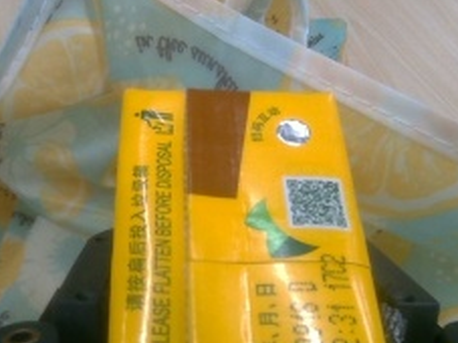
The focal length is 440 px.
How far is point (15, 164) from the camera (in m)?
0.139
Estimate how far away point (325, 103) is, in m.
0.083
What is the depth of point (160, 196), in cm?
7.7
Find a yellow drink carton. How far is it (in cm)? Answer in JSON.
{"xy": [251, 293], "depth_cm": 6.9}
